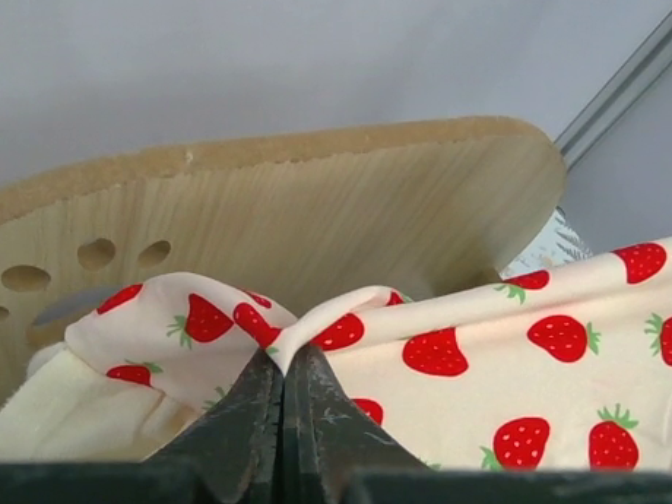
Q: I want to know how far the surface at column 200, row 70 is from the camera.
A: 12.1 inches
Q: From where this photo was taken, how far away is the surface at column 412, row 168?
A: 10.2 inches
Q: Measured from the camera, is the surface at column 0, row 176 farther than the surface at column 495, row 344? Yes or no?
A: Yes
